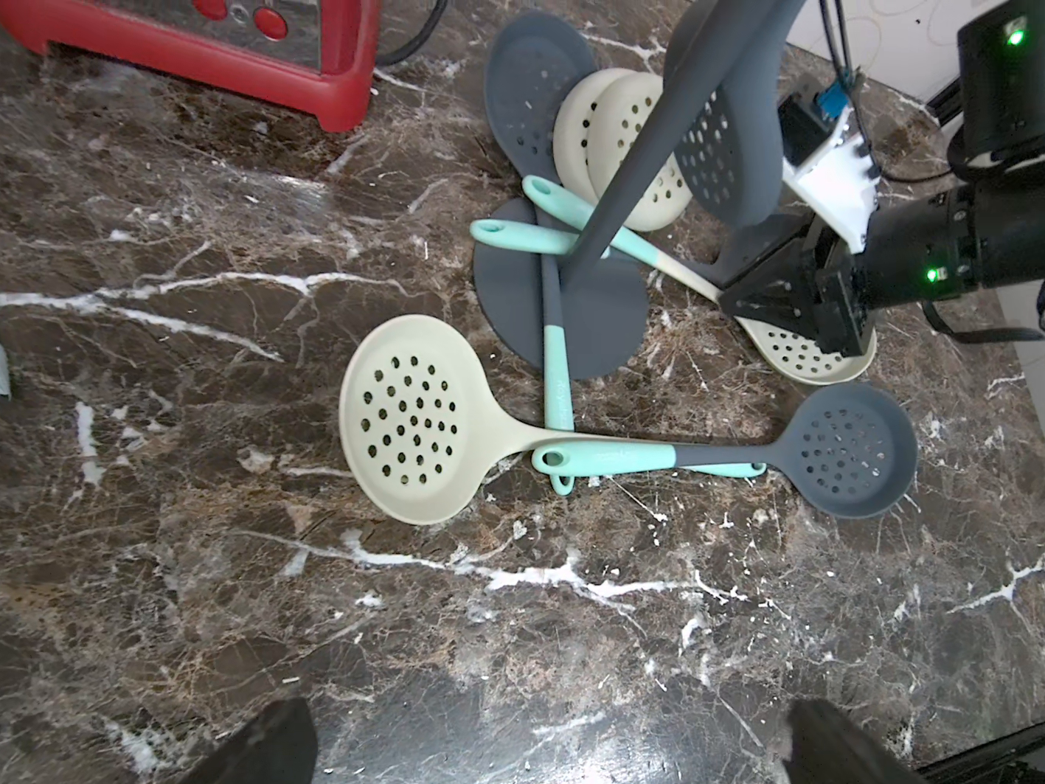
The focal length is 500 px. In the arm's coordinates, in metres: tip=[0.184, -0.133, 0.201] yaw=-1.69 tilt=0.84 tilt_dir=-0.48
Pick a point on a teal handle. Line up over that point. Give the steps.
Teal handle: at (546, 195)
Where the gripper would land: (413, 646)
Offset right in the image ≈ 0.062 m
Offset up in the image ≈ 0.268 m
Image right, in the arm's axes = (cos(yaw), sin(yaw)) = (cos(-1.69), sin(-1.69)) = (-0.119, -0.993)
Image up, in the arm's axes = (-sin(yaw), cos(yaw)) = (0.993, -0.119)
Move = offset right × image right + offset up × image up = 0.062 × (-0.119, -0.993) + 0.268 × (0.993, -0.119) = (0.259, -0.093) m
New position = tip + move = (0.184, -0.133) + (0.259, -0.093) = (0.443, -0.226) m
Length of the move = √(0.259² + (-0.093)²) = 0.275 m
Already lined up (within 0.02 m)? 0.275 ≥ 0.02, so no
